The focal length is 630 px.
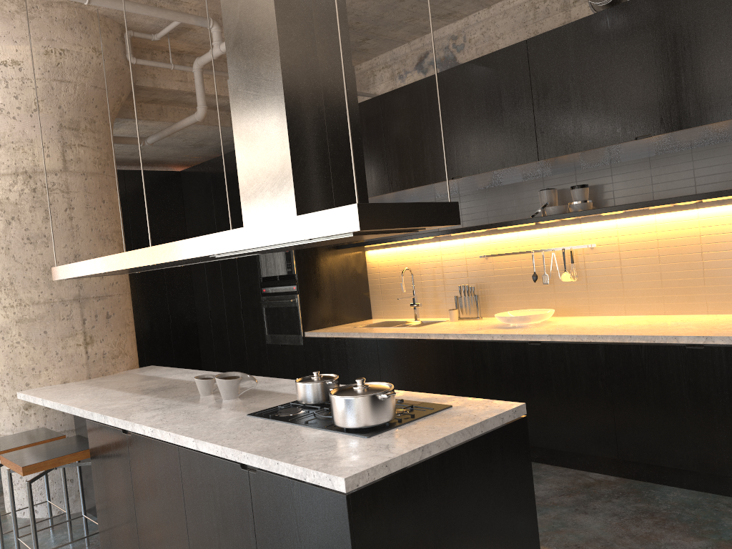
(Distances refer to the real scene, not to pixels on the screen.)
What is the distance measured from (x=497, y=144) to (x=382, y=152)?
3.91 feet

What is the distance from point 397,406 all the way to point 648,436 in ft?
6.97

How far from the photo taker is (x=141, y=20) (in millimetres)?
4939

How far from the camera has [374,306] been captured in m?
7.21

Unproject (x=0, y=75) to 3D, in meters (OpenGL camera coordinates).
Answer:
(-2.56, 1.39, -4.44)

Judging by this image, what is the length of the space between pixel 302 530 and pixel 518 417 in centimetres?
99

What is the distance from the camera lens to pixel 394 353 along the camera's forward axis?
5.61 metres

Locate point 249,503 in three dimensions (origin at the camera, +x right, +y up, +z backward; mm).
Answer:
(-430, -843, -2333)

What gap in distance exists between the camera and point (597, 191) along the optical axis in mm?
5180

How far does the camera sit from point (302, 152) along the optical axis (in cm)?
248

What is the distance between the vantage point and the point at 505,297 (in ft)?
19.4

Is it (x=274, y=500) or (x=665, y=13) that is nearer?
(x=274, y=500)

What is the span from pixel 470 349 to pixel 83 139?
338 cm

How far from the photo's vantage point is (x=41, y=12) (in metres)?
4.43

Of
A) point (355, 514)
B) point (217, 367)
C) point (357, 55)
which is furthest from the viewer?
point (217, 367)

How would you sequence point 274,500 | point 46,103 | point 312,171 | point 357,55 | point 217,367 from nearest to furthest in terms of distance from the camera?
1. point 274,500
2. point 312,171
3. point 46,103
4. point 357,55
5. point 217,367

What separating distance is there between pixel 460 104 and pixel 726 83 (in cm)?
186

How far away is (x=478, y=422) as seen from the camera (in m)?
2.39

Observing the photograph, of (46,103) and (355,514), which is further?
(46,103)

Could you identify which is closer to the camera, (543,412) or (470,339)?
(543,412)

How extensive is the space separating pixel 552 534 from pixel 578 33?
10.1 ft

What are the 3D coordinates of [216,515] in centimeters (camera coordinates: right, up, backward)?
(-59, -96, -252)

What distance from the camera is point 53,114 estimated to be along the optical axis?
4.66 metres
